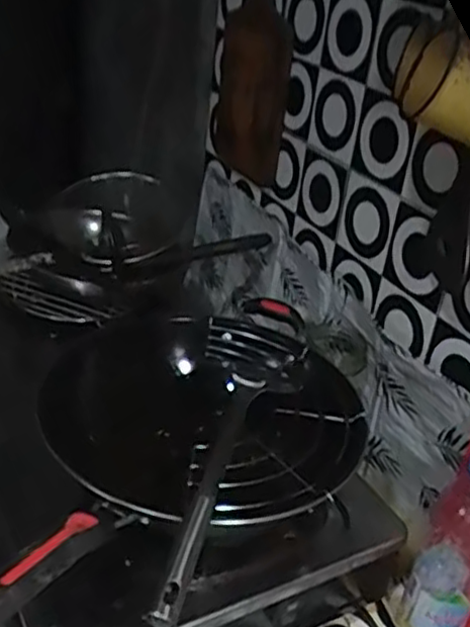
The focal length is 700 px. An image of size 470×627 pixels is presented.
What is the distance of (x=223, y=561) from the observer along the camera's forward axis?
66.5 cm

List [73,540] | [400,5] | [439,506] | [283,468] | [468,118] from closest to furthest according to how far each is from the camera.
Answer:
[73,540]
[468,118]
[283,468]
[439,506]
[400,5]

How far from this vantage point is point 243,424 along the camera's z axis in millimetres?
634

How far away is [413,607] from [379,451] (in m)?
0.225

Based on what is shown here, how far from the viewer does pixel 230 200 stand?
48.50 inches

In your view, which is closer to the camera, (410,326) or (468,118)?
(468,118)

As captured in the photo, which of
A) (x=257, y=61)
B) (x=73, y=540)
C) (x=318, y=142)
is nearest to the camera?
(x=73, y=540)

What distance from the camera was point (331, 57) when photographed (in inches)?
36.27

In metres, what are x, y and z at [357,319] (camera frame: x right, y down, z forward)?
(0.160, 0.007, 0.911)

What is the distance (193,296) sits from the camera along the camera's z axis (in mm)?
1382

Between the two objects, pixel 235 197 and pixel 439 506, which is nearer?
pixel 439 506

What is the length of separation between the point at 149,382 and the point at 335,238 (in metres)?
0.350

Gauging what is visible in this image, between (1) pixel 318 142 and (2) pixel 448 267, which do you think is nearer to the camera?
(2) pixel 448 267

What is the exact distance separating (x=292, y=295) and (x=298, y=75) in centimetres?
32.5

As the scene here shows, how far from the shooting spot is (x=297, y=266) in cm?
105.1

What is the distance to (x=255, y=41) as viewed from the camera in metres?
1.077

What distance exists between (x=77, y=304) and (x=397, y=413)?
0.476 meters

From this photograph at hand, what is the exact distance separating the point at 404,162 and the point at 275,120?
0.291m

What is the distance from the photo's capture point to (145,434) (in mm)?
771

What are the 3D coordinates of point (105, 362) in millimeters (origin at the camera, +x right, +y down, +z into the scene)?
(-140, 53, 759)

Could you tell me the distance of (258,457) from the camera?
62.1 centimetres

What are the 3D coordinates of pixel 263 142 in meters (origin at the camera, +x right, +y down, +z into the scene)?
(0.044, -0.264, 1.074)

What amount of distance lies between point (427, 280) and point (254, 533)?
34.1 cm
